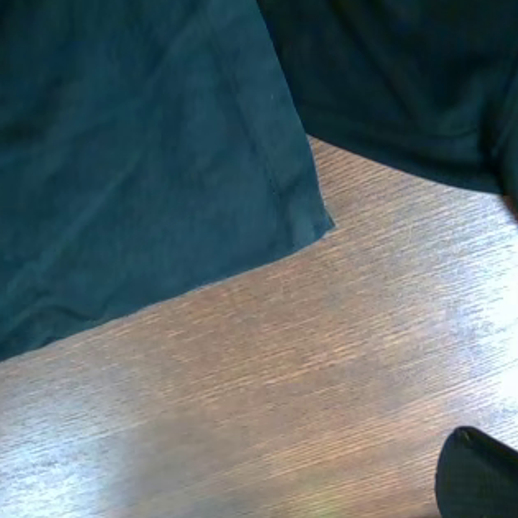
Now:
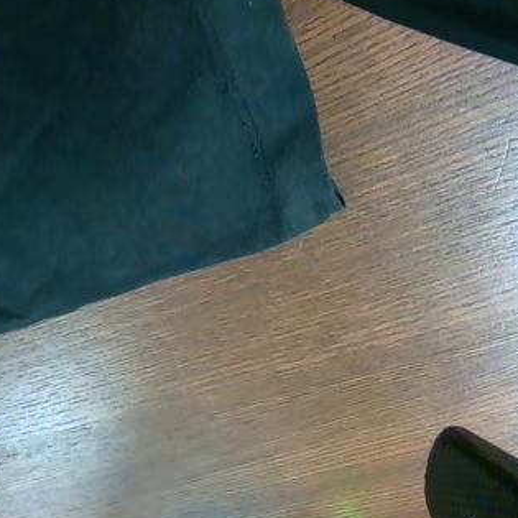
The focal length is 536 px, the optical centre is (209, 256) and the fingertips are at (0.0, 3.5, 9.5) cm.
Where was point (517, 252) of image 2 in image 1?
[425, 294]
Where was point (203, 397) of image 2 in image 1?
[209, 407]
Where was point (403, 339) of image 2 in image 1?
[354, 359]
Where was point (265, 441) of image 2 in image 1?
[255, 443]
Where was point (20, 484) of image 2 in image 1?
[56, 490]
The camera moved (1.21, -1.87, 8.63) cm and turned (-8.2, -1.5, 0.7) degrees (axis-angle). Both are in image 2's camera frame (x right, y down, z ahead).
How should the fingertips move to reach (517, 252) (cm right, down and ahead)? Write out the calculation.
Same point in image 1: (425, 294)
Lens distortion: small
Without the rotation = (425, 294) rotated by (8.2, 1.5, -0.7) degrees = (442, 214)
Parallax in x = 442 − 517 = -75 px
Pixels from centre = 442 − 209 = 233 px
Depth = (focal length × move right − pixels from centre × move ahead) / parallax = (536 × 1.21 − 233 × 8.63) / (-75) = (648.56 − 2010.79) / (-75) = -1362.23 / (-75) = 18.2 cm
Right of the camera = (x − centre x) × depth / focal length = (517 − 209) × 18.2 / 536 = 10.5 cm
Down from the camera = (y − centre y) × depth / focal length = (252 − 256) × 18.2 / 536 = -0.1 cm
Offset = (right, down, depth) − fingertips = (10.5, -0.1, 18.2) − (0.0, 3.5, 9.5) = (10.5, -3.6, 8.7) cm
Between the fingers? no
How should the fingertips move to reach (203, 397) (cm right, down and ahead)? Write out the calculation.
Same point in image 1: (209, 407)
Lens distortion: small
Without the rotation = (209, 407) rotated by (8.2, 1.5, -0.7) degrees = (224, 327)
Parallax in y = 327 − 397 = -70 px
Pixels from centre = 327 − 256 = 71 px
Depth = (focal length × move down − pixels from centre × move ahead) / parallax = (536 × (-1.87) − 71 × 8.63) / (-70) = (-1002.32 − 612.73) / (-70) = -1615.05 / (-70) = 23.1 cm
Right of the camera = (x − centre x) × depth / focal length = (203 − 209) × 23.1 / 536 = -0.3 cm
Down from the camera = (y − centre y) × depth / focal length = (397 − 256) × 23.1 / 536 = 6.1 cm
Offset = (right, down, depth) − fingertips = (-0.3, 6.1, 23.1) − (0.0, 3.5, 9.5) = (-0.3, 2.6, 13.6) cm
Between the fingers? no
